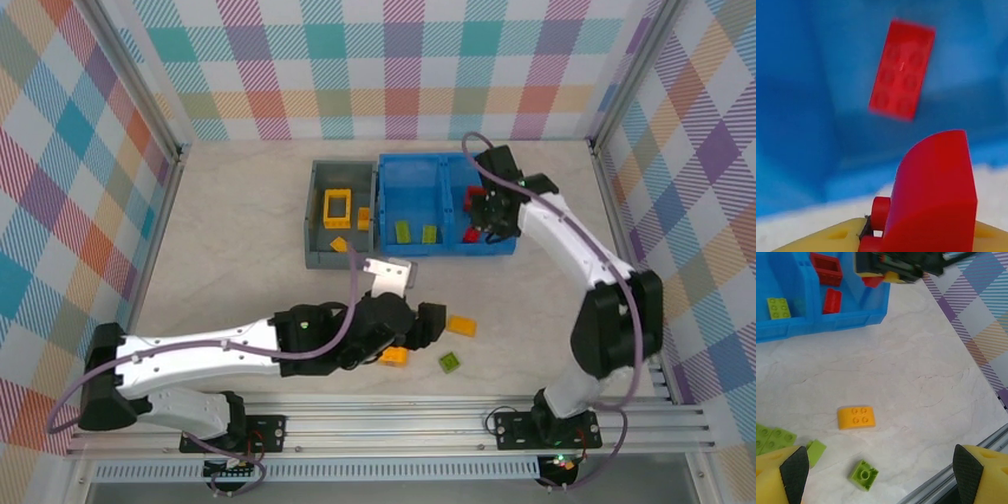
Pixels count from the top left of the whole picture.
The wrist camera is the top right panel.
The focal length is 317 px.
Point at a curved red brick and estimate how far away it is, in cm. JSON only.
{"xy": [932, 180], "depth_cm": 6.3}
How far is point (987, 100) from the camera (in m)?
0.229
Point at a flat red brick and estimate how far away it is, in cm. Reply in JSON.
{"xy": [903, 68], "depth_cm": 21.4}
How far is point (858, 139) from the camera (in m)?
0.236
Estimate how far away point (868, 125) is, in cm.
23.6
